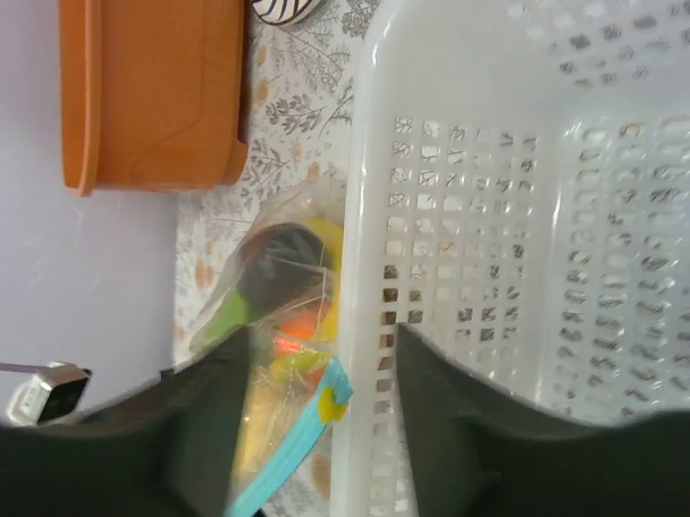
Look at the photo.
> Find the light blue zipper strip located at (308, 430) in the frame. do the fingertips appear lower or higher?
higher
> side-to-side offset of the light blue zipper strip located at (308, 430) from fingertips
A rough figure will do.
6mm left
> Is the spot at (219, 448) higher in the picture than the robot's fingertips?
no
